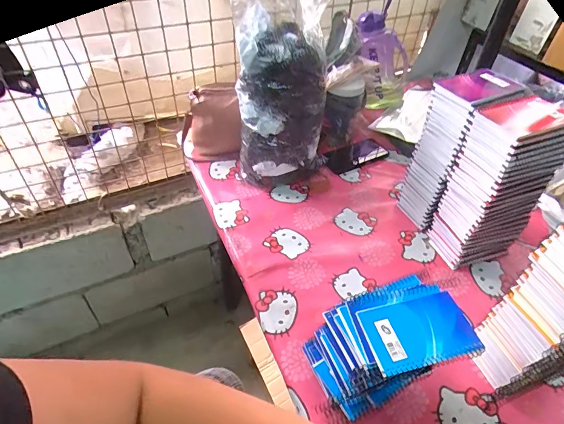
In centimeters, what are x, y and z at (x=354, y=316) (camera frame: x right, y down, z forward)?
(9.1, 13.1, 47.4)

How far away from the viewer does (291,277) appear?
0.678m

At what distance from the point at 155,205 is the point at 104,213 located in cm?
14.3

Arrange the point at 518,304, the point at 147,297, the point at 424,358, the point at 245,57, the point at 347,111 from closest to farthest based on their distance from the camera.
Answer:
the point at 424,358, the point at 518,304, the point at 245,57, the point at 347,111, the point at 147,297

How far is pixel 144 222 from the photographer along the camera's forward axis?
3.544 ft

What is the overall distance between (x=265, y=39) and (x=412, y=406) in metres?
0.640

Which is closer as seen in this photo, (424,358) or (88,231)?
(424,358)

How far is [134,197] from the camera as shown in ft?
3.486

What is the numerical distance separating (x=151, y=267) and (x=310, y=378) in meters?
0.770

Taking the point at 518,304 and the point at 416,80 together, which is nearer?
the point at 518,304

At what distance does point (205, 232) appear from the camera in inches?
47.68

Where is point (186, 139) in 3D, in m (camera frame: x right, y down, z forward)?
(-0.235, -0.178, 0.931)

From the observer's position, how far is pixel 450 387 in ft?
1.812

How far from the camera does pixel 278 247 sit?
2.376 feet

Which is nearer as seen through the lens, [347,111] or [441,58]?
[347,111]

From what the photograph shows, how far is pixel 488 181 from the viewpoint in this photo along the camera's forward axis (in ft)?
1.942

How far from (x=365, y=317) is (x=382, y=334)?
0.094ft

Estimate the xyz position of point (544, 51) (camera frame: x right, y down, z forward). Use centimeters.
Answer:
(68.2, -41.7, 98.0)

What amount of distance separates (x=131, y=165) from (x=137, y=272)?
1.090 meters

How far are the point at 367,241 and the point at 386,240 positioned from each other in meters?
0.038

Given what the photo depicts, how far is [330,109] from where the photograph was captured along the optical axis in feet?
3.013

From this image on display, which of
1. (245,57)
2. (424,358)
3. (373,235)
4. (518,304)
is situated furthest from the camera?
(373,235)

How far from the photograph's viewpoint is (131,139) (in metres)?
2.077
